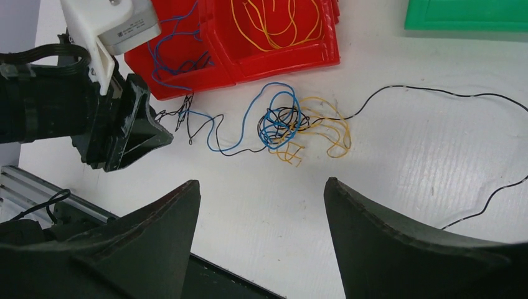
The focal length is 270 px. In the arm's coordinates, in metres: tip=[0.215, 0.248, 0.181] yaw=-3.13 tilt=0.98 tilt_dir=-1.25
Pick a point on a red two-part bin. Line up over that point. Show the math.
Red two-part bin: pixel (241, 63)
Going straight down, the gripper lands at: (323, 169)
Error right in the image ≈ -0.078 m
Error up in the image ≈ 0.117 m
Image right, in the arm's axes = (cos(yaw), sin(yaw)) = (cos(-3.13), sin(-3.13)) = (-1.000, -0.012)
Image up, in the arm's axes = (-sin(yaw), cos(yaw)) = (0.012, -1.000)
Move = error right × image right + error up × image up = -0.078 × (-1.000, -0.012) + 0.117 × (0.012, -1.000) = (0.079, -0.116) m
Goal = tip + move = (0.215, 0.248) + (0.079, -0.116) = (0.294, 0.132) m
Length of the move = √(0.079² + (-0.116)²) = 0.140 m
Already lined up (within 0.02 m)? 0.140 ≥ 0.02, so no
